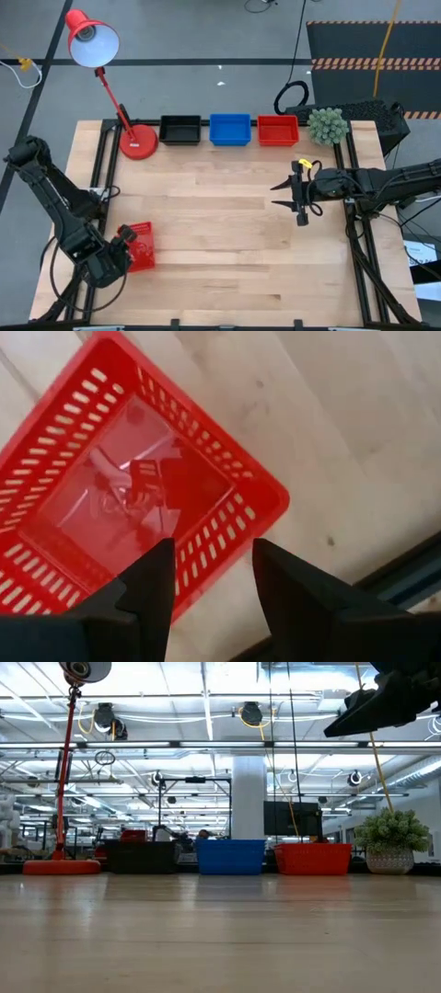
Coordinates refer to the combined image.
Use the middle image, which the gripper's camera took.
**Is the dark frame rail near (434, 571) left or right of the robot hand?
(1) left
(2) right**
(2)

**What's the z-distance of the dark frame rail near (434, 571) from the camera?
(1) 19 centimetres
(2) 11 centimetres
(3) 6 centimetres**
(1)

